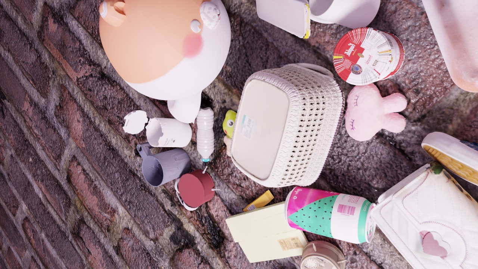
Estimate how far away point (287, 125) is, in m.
0.605
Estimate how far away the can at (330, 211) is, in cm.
68.3
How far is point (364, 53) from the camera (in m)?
0.525
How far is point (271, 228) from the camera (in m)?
0.796
